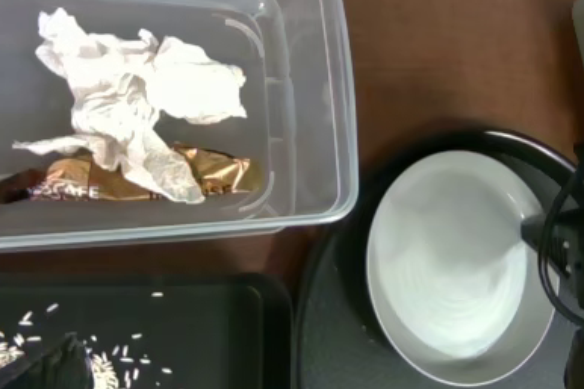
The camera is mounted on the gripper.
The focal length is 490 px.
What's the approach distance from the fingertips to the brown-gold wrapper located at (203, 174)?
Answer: 224 mm
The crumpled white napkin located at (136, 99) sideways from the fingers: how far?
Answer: left by 125 mm
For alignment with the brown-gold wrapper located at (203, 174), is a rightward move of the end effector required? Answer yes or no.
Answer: no
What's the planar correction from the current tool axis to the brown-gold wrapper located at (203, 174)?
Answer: left by 85 mm and down by 65 mm
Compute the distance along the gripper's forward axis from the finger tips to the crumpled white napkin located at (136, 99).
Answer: 233 mm
